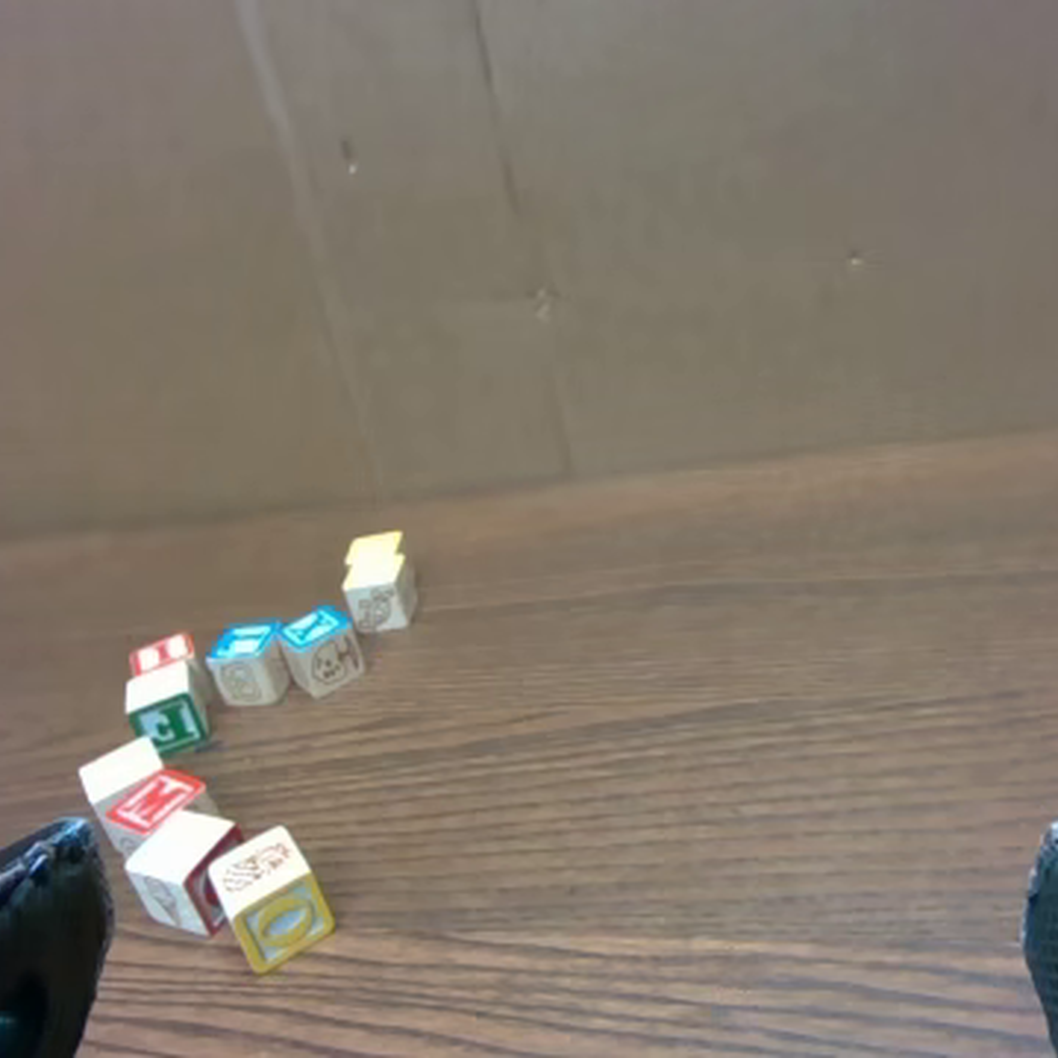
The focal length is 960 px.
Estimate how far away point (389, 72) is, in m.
0.556
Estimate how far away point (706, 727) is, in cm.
39.4
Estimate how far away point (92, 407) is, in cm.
71.9
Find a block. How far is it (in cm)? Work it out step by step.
Position in the image: (265, 886)
Opposite edges: (241, 844), (299, 950)
Span in pixels = sqrt((299 - 241)**2 + (950 - 844)**2) = 121 px
Real span ~ 4.2 cm
Distance = focal length * real span / span in pixels = 960 * 4.2 / 121 = 33.3 cm
